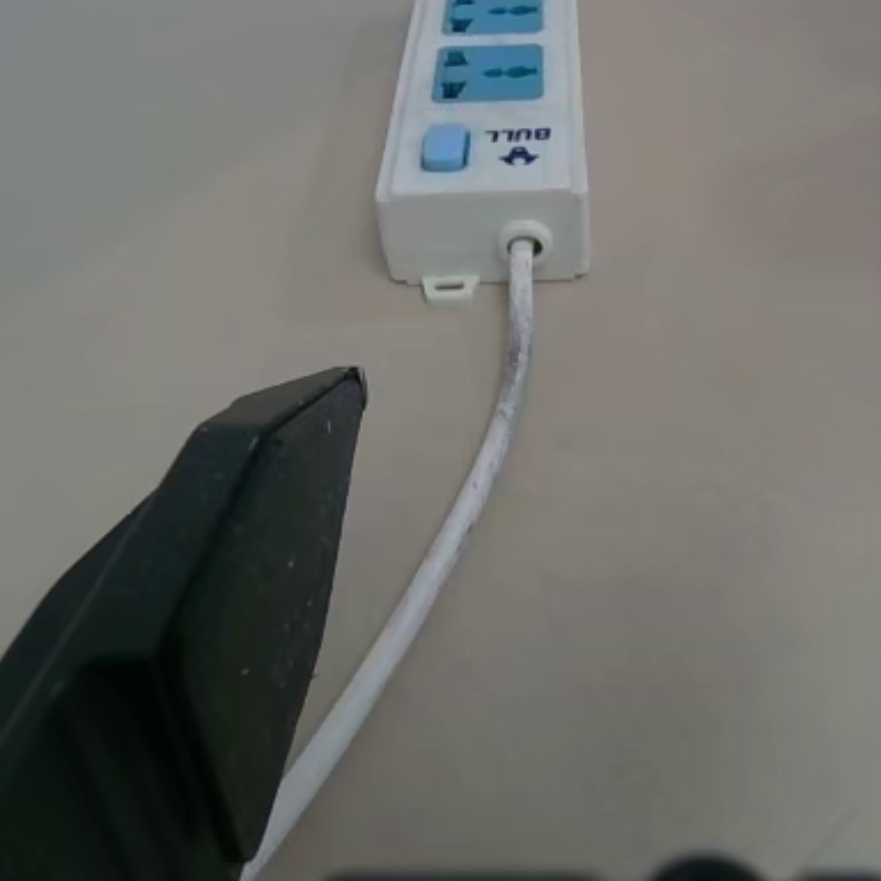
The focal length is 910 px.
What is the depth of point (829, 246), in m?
0.272
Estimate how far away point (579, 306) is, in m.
0.255
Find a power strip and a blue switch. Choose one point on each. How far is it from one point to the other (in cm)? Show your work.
Power strip: pixel (482, 170), depth ≈ 24.0 cm
Blue switch: pixel (446, 141), depth ≈ 24.3 cm
Difference in the image plane ≈ 1.3 cm
Depth difference = 24.3 − 24.0 = 0.3 cm
Distance = √(difference in the image plane² + depth difference²) = √(1.3² + 0.3²) = 1.3 cm
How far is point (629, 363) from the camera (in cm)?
24.1
